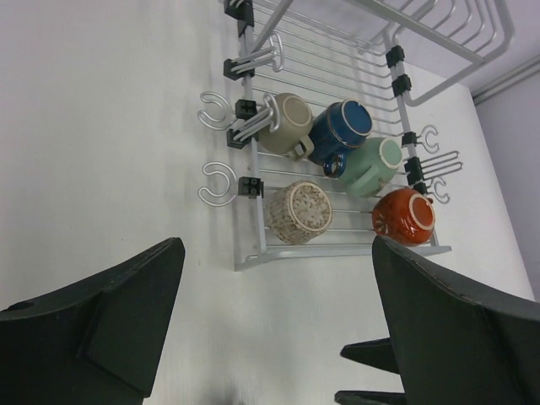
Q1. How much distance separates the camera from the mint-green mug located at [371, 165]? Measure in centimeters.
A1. ~43.1 cm

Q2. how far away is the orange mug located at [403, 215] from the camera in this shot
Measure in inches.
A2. ~16.8 in

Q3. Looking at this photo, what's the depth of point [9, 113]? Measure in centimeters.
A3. ~32.6 cm

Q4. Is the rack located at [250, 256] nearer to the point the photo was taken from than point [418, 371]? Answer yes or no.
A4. no

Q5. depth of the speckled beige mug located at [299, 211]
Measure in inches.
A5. ~14.3 in

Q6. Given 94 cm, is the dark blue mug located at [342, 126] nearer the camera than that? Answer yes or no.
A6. yes

